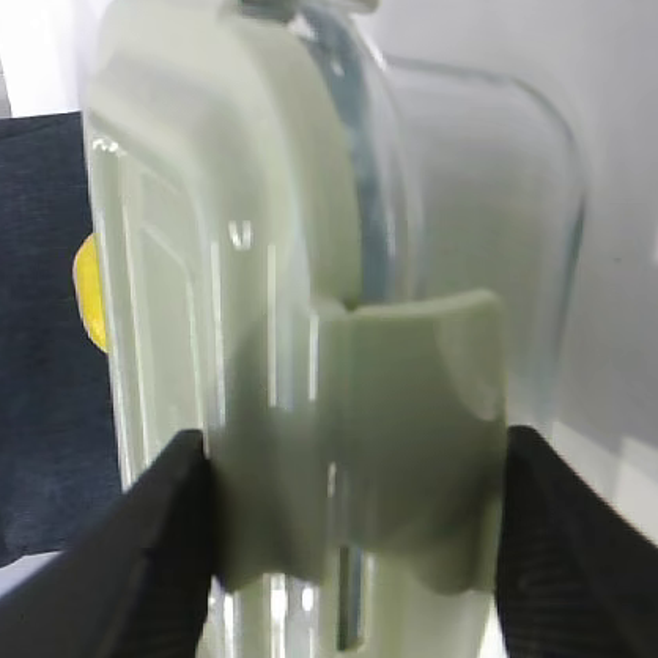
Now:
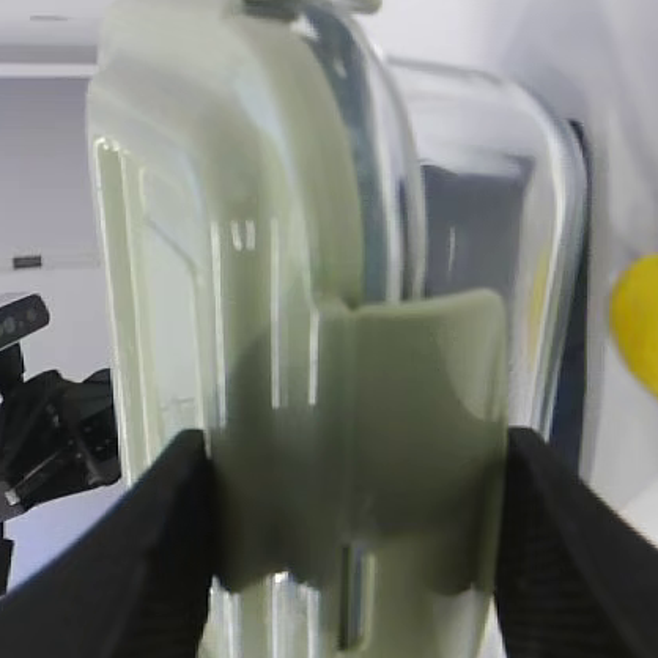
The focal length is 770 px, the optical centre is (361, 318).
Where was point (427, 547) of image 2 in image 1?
moved
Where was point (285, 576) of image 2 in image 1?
moved
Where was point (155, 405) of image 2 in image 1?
moved
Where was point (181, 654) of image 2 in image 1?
on the gripper
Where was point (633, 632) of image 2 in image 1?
on the gripper
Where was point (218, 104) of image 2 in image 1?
moved
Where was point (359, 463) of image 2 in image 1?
moved
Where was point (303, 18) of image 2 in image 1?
moved
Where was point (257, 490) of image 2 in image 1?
on the gripper
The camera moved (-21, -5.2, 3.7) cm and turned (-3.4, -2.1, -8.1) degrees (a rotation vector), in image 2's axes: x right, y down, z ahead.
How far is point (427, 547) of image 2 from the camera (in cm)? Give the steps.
Match in image 1: it moved, so can't triangulate
Depth ≈ 9.8 cm
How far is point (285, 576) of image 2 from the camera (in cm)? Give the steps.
Match in image 1: it moved, so can't triangulate
Depth ≈ 10.0 cm
